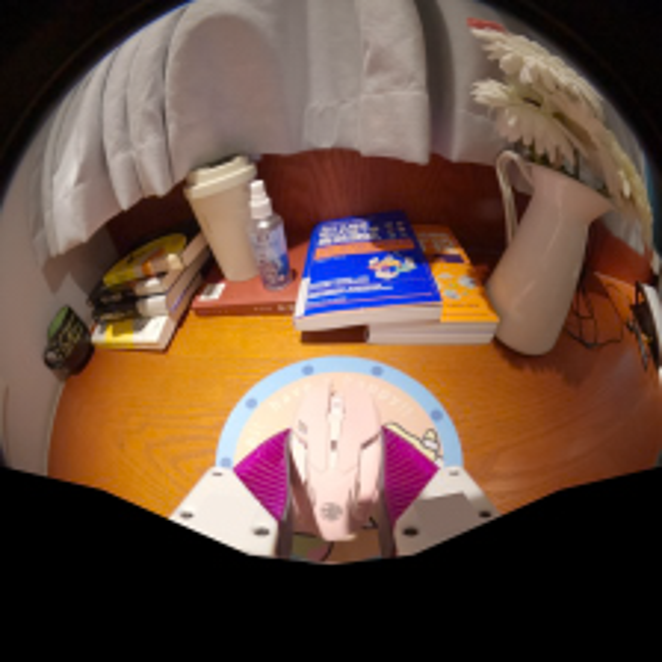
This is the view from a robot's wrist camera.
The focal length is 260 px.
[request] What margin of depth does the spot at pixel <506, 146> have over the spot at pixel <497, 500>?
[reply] ~38 mm.
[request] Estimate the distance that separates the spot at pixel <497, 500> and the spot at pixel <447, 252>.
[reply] ~311 mm.
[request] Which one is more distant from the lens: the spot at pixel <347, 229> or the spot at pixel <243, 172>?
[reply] The spot at pixel <347, 229>.
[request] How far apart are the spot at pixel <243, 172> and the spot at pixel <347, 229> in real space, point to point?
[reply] ~171 mm.
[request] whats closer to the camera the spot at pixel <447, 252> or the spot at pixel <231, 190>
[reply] The spot at pixel <231, 190>.
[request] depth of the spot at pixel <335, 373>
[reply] ~257 mm.
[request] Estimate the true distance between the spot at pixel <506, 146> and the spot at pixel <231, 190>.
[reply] ~331 mm.
